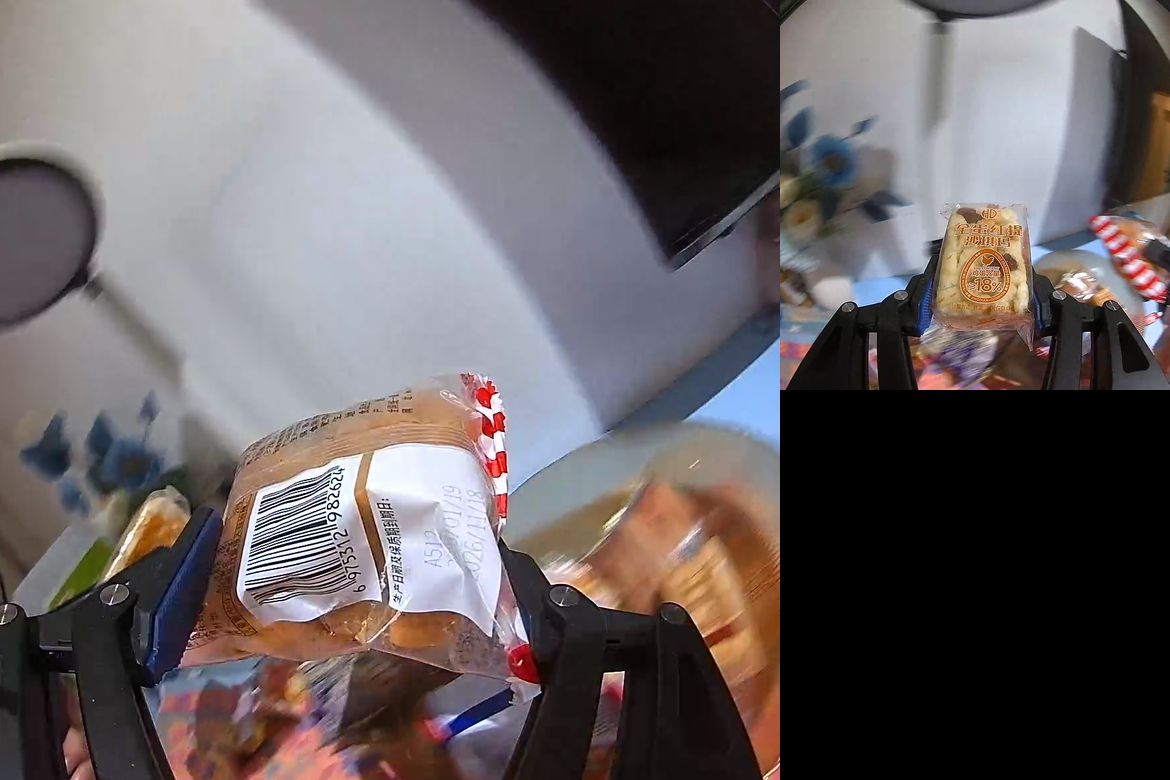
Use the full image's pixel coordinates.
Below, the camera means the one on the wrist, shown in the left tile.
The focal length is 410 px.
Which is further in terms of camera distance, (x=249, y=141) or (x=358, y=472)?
(x=249, y=141)

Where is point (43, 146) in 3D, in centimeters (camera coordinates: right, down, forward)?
(-37.9, -29.0, 27.1)

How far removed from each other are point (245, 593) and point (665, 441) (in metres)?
0.270

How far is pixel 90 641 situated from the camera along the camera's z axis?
1.86 inches

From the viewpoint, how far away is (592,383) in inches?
13.78

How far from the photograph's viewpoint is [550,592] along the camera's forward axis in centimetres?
7.3

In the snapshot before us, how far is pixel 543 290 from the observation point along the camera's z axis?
0.318m

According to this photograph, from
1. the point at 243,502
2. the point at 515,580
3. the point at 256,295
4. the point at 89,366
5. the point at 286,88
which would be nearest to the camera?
the point at 515,580

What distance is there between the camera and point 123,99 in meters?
0.258

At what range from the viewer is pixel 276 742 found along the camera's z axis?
0.276 meters

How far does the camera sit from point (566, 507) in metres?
0.273

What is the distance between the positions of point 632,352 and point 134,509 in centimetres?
54.6

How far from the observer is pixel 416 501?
0.081 meters

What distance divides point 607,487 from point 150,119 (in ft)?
1.630

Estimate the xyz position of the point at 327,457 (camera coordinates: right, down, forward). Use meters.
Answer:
(-0.015, 0.017, 0.097)

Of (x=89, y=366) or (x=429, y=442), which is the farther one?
(x=89, y=366)

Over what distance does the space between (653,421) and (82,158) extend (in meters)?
0.632
